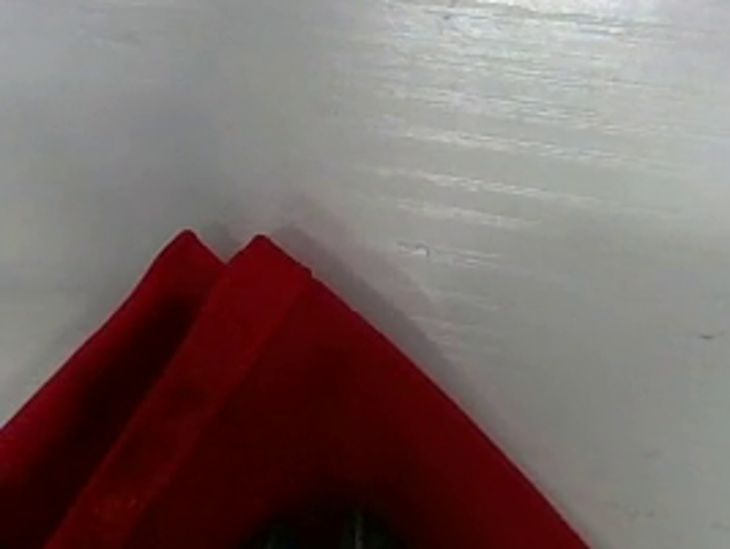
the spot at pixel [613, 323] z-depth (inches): 5.2
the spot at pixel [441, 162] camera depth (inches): 5.3
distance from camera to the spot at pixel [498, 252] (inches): 5.3
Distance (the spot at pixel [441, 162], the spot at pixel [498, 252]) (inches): 0.5
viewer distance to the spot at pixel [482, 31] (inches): 5.1
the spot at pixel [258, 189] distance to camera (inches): 5.6
